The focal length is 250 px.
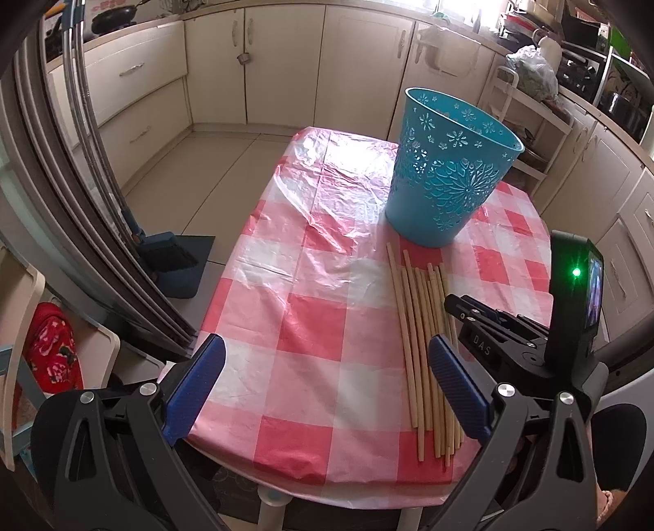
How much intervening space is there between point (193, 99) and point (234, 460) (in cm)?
154.3

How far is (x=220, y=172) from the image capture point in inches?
39.81

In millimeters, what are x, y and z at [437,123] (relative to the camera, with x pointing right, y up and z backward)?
(93, 118, -170)

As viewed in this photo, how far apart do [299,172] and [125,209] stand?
41.0cm

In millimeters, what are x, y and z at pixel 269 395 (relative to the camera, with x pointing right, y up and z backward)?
(-44, -102, -175)

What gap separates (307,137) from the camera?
396mm

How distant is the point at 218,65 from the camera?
2.834 ft

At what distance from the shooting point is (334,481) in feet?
0.45

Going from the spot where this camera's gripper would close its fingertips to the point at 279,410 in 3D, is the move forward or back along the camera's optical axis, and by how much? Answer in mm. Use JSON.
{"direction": "forward", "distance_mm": 38}

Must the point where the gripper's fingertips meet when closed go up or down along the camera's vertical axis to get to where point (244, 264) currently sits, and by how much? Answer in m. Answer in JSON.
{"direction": "up", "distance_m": 0.036}

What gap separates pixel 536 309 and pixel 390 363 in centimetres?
23.5

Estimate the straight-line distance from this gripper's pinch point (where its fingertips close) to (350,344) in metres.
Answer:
0.09

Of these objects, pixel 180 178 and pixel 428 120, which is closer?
pixel 428 120

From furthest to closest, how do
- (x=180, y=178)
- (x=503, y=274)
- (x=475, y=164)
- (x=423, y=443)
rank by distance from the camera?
1. (x=180, y=178)
2. (x=503, y=274)
3. (x=475, y=164)
4. (x=423, y=443)

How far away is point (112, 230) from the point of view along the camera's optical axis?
27.5 centimetres

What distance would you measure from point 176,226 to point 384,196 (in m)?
0.81

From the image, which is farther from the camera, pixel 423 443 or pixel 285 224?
pixel 285 224

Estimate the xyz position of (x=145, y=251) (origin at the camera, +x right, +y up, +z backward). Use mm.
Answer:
(-440, 33, -502)

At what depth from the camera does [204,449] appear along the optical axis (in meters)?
0.14

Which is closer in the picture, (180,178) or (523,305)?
(523,305)

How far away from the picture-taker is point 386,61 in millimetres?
784

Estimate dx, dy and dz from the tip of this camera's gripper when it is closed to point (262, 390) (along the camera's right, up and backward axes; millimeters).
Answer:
(-49, -64, -45)

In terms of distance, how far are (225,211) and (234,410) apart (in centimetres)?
84.1

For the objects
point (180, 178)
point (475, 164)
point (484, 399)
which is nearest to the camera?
point (484, 399)

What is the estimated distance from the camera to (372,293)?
0.796 feet

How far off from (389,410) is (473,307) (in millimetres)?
114

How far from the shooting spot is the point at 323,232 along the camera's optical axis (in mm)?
282
